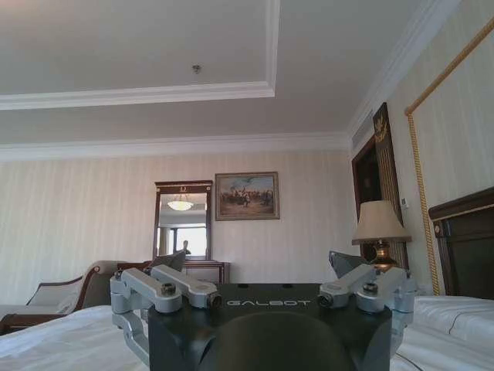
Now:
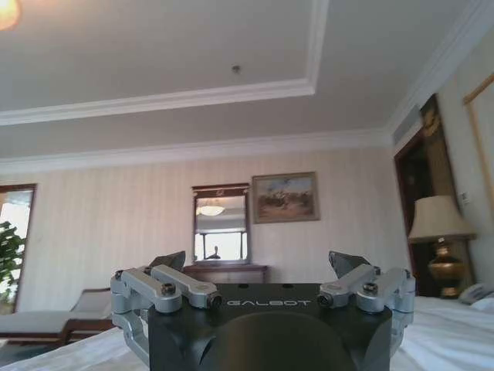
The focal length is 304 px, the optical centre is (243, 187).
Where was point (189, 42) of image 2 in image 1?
[147, 40]
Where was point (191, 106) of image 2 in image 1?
[152, 102]
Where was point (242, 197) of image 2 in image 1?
[205, 194]
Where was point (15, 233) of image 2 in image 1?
out of view
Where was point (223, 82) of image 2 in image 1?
[184, 80]
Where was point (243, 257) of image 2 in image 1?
[203, 254]
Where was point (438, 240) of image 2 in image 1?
[378, 242]
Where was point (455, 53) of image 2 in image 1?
[400, 66]
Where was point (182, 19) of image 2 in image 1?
[138, 17]
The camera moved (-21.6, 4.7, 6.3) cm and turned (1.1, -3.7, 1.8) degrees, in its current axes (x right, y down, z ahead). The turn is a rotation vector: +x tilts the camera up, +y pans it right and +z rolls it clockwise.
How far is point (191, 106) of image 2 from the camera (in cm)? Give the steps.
In image 1: (152, 102)
Lens distortion: small
Without the rotation = (152, 102) rotated by (-1.1, 3.7, -1.8) degrees = (171, 112)
Parallax in x = 171 - 191 = -20 px
Pixels from centre = 171 - 243 = -72 px
Depth = (focal length * move right - pixels from centre * move ahead) / parallax = (304 * (-21.6) - (-72) * 6.3) / (-20) = (-6566.4 - (-453.6)) / (-20) = -6112.8 / (-20) = 305.6 cm
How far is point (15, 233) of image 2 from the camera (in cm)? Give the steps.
In image 1: out of view, so can't triangulate
Estimated depth ≈ 422.1 cm
